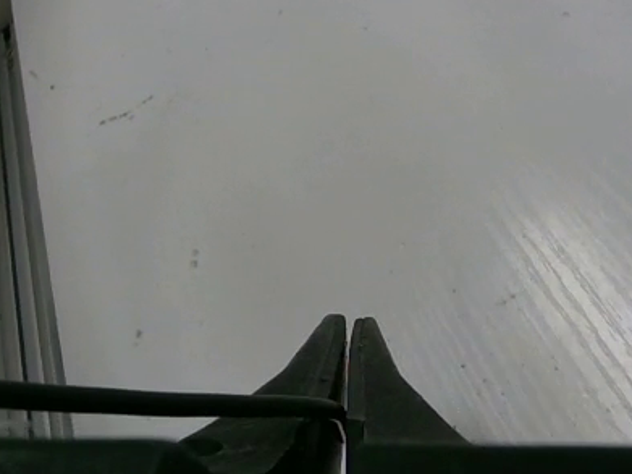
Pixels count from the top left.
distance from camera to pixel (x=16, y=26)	0.50m.
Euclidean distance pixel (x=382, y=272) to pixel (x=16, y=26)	0.40m.
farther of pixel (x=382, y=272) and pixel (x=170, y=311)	Pixel (x=170, y=311).
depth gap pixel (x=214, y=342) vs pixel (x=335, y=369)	0.15m.
